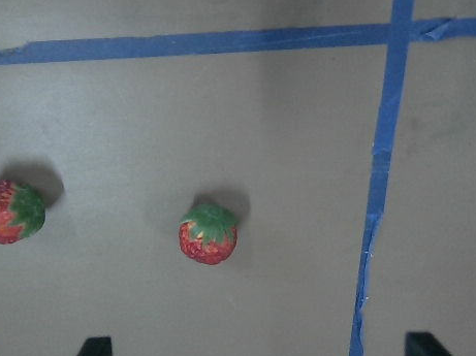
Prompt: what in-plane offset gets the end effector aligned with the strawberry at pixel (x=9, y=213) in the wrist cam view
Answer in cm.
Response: left 11.4 / up 3.1

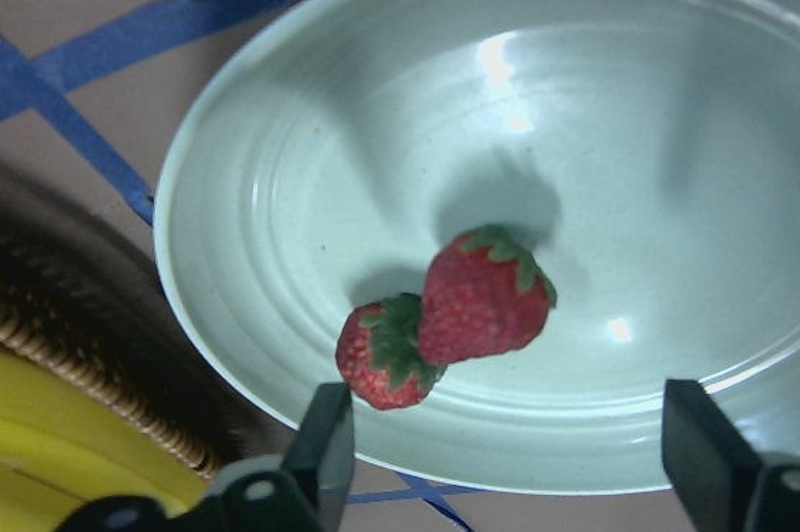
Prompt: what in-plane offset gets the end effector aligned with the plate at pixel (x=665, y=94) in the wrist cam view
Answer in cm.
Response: right 3.0 / up 7.1

